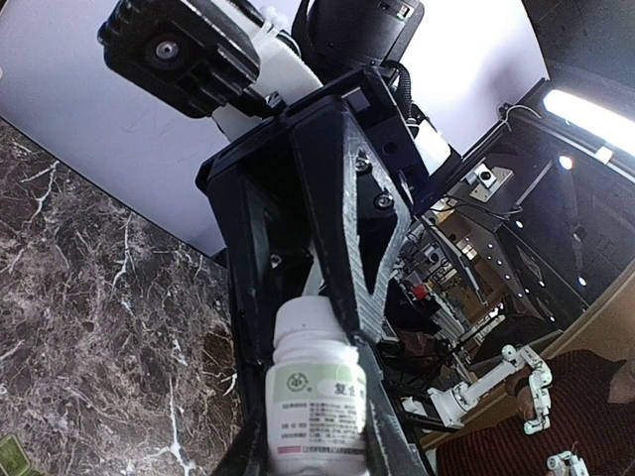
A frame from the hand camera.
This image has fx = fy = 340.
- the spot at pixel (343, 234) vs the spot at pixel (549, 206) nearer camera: The spot at pixel (343, 234)
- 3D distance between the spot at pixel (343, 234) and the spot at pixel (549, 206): 5006 millimetres
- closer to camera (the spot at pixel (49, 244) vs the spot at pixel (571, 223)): The spot at pixel (49, 244)
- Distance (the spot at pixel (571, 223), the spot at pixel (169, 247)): 4723 millimetres
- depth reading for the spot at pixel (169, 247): 599 millimetres
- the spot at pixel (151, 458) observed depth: 286 millimetres
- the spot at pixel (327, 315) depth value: 97 millimetres
